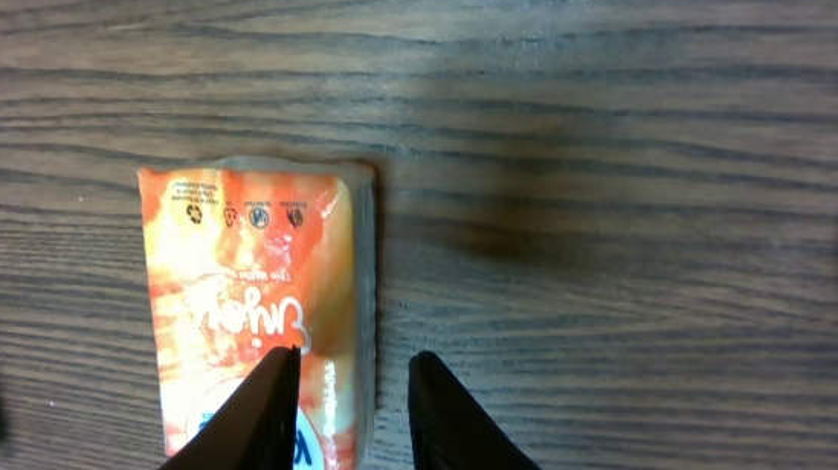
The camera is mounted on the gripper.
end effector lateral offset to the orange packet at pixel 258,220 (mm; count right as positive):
-21
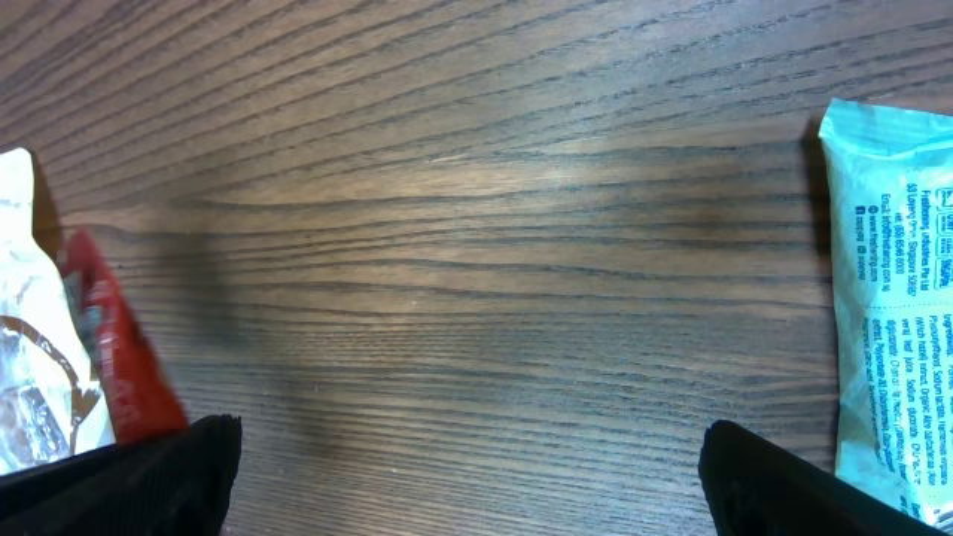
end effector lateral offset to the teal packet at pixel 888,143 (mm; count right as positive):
88
